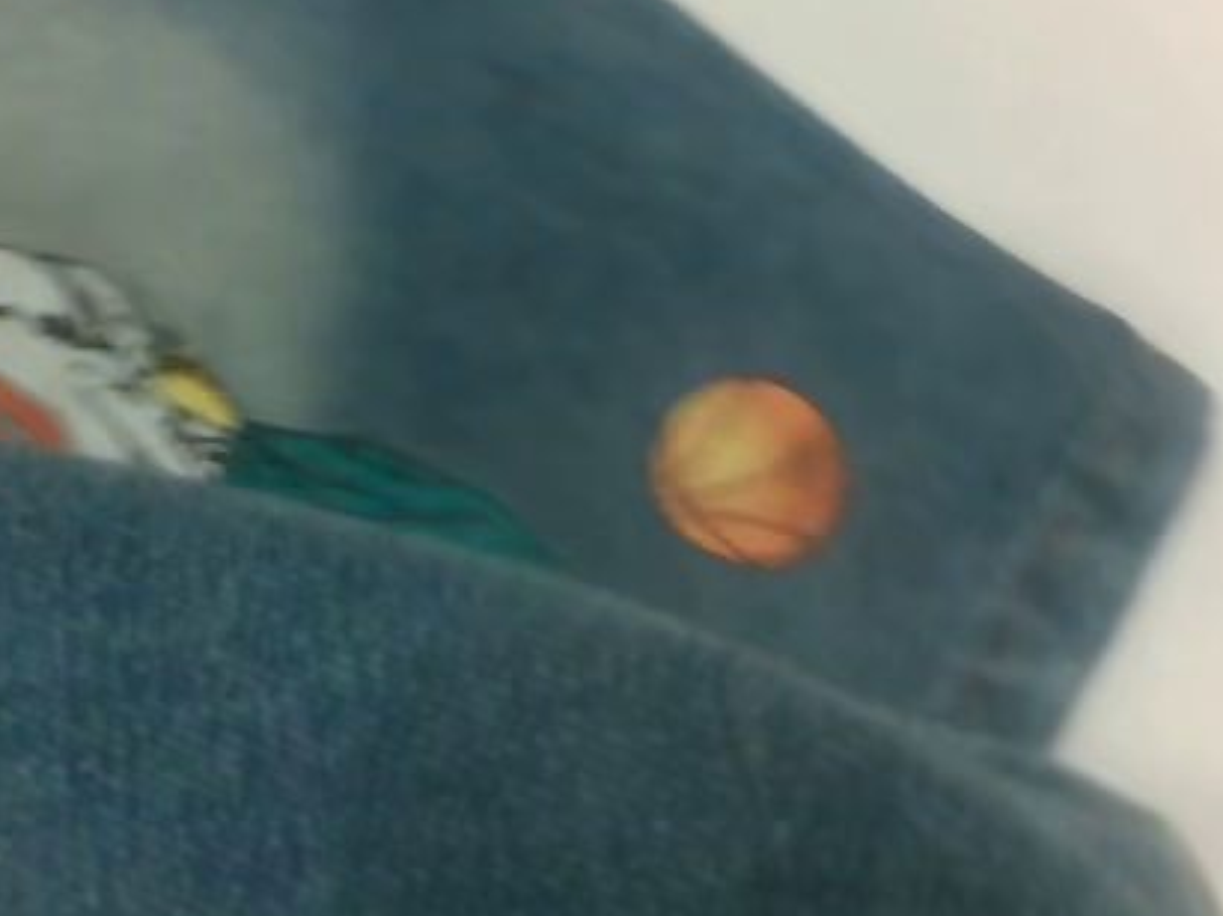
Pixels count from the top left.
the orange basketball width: 1.2 inches
